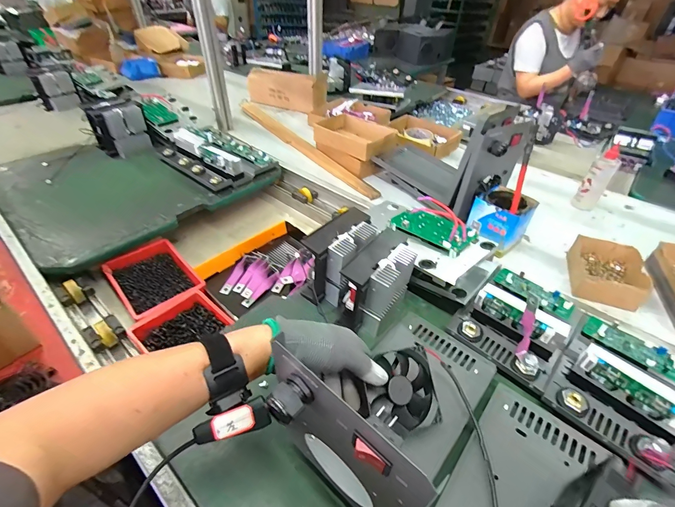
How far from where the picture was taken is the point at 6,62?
1507 millimetres

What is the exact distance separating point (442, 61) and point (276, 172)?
1.633 m

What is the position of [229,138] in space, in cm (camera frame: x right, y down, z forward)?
(-33.1, -35.4, 101.8)

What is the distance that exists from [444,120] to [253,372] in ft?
4.812

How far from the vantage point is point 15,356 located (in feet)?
1.598

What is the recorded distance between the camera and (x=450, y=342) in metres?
0.505

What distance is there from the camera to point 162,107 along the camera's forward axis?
1058mm

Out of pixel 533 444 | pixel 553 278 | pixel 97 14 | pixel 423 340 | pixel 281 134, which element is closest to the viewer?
pixel 533 444

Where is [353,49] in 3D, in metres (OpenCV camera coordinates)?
(0.094, -1.226, 1.993)

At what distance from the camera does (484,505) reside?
0.346m

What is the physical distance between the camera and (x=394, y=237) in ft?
1.739

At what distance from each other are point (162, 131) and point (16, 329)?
0.718 m

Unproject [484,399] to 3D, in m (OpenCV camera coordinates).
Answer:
(0.190, 0.189, 0.430)

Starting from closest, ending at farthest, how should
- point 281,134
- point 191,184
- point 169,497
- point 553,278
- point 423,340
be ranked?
1. point 169,497
2. point 423,340
3. point 553,278
4. point 191,184
5. point 281,134

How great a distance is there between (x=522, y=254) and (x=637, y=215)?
37.4 cm

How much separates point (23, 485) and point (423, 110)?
1.697 metres

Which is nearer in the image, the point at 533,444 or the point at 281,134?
the point at 533,444

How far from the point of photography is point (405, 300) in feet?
1.904

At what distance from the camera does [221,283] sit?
2.277ft

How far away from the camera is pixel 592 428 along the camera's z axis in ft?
1.374

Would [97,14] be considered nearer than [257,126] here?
No

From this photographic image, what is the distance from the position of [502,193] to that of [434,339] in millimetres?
378

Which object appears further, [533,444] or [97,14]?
[97,14]
